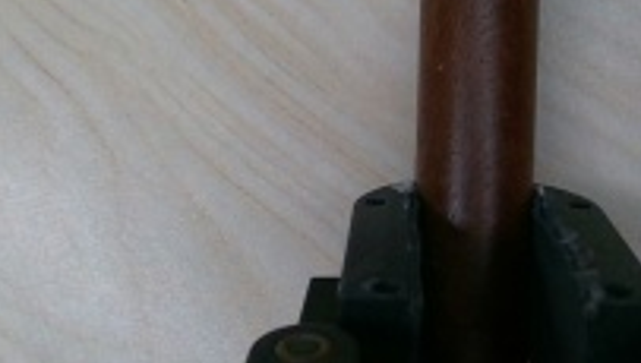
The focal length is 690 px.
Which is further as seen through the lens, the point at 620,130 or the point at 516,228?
the point at 620,130

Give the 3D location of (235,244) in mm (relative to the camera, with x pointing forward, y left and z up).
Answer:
(120, 14, -11)

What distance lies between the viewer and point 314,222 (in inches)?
4.61

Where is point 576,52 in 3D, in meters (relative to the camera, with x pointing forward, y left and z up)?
(0.109, -0.042, 0.021)

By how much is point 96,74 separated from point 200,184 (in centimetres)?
2.7

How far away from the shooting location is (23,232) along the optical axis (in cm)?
12.8

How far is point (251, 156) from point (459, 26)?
49 mm

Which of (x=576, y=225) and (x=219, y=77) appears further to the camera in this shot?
(x=219, y=77)

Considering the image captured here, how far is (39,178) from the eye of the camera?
128 millimetres

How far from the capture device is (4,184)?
129 millimetres

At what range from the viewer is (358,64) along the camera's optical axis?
0.12 metres

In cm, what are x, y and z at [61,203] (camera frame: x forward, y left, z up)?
(12.7, 4.5, -0.4)

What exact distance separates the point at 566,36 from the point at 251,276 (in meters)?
0.07

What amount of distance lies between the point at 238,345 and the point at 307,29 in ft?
0.18

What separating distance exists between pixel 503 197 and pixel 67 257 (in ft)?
0.26

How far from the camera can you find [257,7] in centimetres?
12.1

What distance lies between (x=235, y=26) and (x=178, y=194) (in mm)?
31

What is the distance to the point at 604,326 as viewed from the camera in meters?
0.07

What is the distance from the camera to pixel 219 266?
0.12 metres

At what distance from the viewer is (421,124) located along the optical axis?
0.09 meters

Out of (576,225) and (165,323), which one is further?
(165,323)
